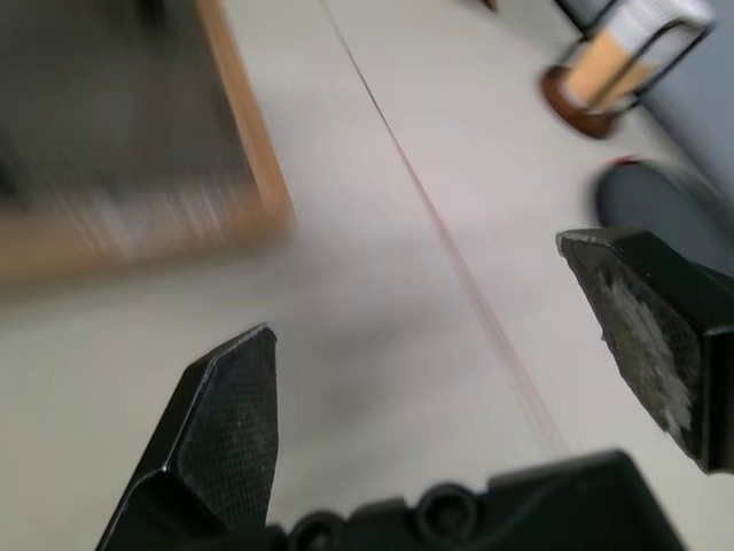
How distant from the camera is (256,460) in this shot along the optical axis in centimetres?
8.5

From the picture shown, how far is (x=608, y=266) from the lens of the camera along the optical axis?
8.2cm

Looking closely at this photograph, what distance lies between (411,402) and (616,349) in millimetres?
165

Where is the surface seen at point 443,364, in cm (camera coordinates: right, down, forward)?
(4.8, 5.2, 26.2)

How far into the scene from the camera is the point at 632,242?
3.09 inches

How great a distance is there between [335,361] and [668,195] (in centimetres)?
38.8

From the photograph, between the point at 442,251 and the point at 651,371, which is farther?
the point at 442,251

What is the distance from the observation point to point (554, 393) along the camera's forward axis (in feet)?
0.939

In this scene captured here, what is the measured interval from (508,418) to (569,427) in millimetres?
44

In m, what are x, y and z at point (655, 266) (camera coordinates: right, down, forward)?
(0.047, -0.001, 0.071)

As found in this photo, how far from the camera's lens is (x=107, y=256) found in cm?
18.0

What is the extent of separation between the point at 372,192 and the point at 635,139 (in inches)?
13.83

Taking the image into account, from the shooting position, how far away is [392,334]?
257 millimetres

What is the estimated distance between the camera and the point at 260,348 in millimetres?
99

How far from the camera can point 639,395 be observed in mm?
84

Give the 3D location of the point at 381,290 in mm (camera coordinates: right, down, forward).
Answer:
(12, 9, 268)

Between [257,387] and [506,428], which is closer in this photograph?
[257,387]

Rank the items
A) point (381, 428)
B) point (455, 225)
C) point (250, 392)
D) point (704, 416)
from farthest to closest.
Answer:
point (455, 225), point (381, 428), point (250, 392), point (704, 416)

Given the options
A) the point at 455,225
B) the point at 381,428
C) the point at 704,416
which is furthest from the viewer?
the point at 455,225

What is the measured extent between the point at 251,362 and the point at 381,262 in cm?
19.0

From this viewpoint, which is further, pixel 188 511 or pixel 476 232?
pixel 476 232

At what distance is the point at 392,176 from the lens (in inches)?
12.45

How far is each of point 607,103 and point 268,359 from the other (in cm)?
44.3
